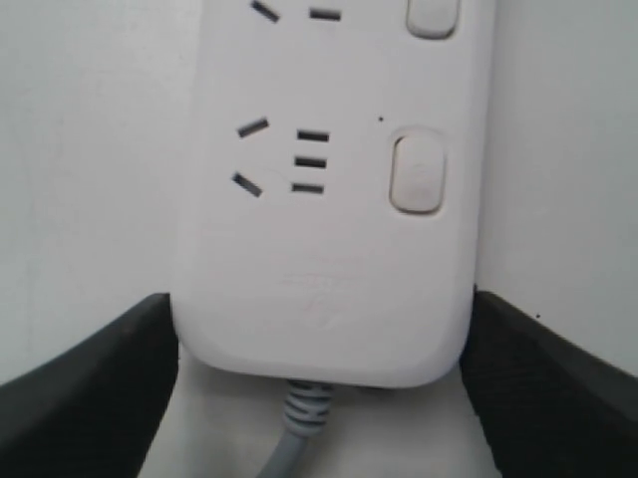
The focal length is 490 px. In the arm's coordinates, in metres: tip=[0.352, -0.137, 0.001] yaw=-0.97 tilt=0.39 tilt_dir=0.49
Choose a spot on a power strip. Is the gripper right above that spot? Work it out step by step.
Power strip: pixel (330, 249)
Spot straight below the gripper: (324, 347)
Gap right in the picture ≈ 0.001 m
Gap up in the picture ≈ 0.025 m
Picture right, in the arm's axes = (cos(yaw), sin(yaw)) = (cos(-0.97), sin(-0.97)) = (0.565, -0.825)
Picture up, in the arm's axes = (-sin(yaw), cos(yaw)) = (0.825, 0.565)
Move = gap right · picture right + gap up · picture up = 0.001 · (0.565, -0.825) + 0.025 · (0.825, 0.565) = (0.021, 0.013) m
Target = tip + move = (0.352, -0.137) + (0.021, 0.013) = (0.373, -0.124) m
Length of the move = √(0.021² + 0.013²) = 0.025 m
Lined up (within 0.02 m)? 0.025 ≥ 0.02, so no
